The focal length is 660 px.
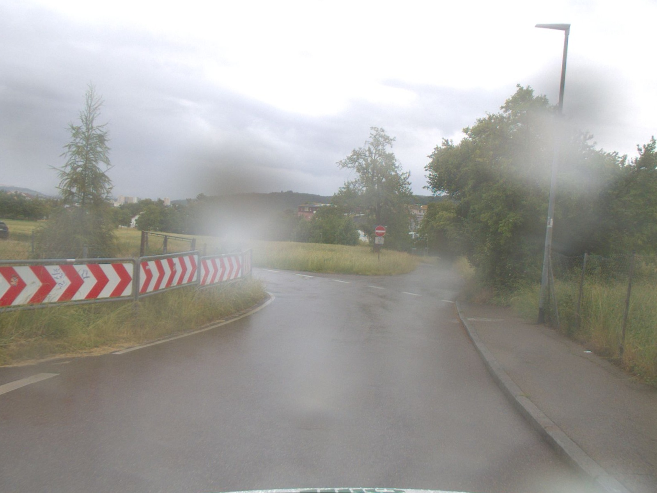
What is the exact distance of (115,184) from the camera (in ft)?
75.9

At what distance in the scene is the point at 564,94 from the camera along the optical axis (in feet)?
47.3

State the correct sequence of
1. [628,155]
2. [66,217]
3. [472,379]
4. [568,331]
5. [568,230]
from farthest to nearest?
[628,155] → [66,217] → [568,230] → [568,331] → [472,379]

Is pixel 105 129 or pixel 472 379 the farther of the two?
pixel 105 129

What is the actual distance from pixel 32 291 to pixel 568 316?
925 cm

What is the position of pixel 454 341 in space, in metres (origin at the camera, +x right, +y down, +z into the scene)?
(2.21, 1.59, 11.73)

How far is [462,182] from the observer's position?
25114 millimetres

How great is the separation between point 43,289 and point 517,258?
15.0m

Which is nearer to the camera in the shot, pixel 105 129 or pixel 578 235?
pixel 578 235

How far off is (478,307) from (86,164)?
13.7 metres

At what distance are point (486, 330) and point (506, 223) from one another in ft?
24.8

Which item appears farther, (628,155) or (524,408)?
(628,155)

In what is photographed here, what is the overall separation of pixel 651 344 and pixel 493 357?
2000 mm

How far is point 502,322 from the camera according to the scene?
14.6 metres

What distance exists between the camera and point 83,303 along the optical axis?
38.6 ft

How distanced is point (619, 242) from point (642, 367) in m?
13.8

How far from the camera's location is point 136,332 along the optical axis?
10626mm

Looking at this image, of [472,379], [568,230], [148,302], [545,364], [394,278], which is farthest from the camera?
[394,278]

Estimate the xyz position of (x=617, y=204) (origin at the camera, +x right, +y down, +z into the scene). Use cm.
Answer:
(804, -110, 1856)

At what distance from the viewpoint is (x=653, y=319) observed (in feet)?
31.5

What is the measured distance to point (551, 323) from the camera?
1423 cm

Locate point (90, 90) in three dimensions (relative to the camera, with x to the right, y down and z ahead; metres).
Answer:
(-8.18, -5.12, 22.67)

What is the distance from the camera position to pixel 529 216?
2113 cm
